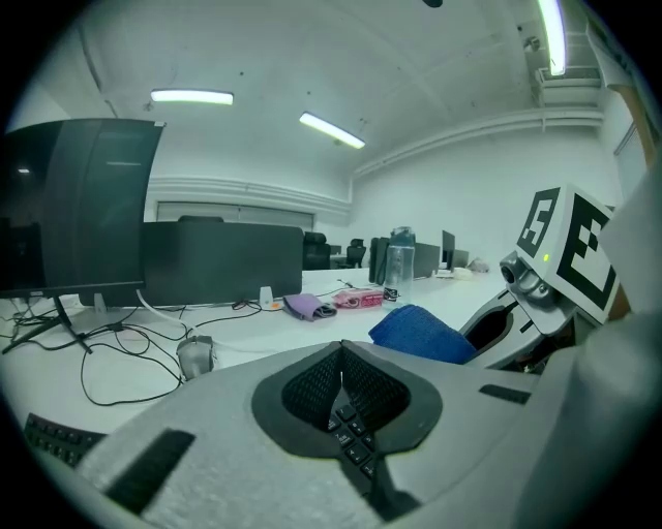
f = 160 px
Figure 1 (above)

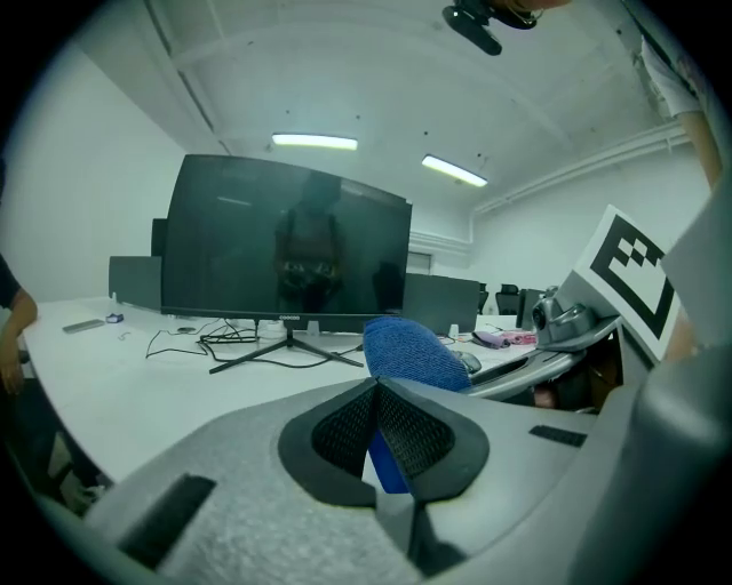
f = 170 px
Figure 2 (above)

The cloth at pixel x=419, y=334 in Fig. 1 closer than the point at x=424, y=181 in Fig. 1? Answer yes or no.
Yes.
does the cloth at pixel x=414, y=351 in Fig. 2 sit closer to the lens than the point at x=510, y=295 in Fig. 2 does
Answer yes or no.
Yes.
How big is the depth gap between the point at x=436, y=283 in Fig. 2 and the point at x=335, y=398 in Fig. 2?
The point at x=436, y=283 in Fig. 2 sits 0.58 m further back.
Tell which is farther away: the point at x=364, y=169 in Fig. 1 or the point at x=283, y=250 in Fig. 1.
The point at x=364, y=169 in Fig. 1 is further away.
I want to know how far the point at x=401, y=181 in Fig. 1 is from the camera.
Roughly 2.84 m.
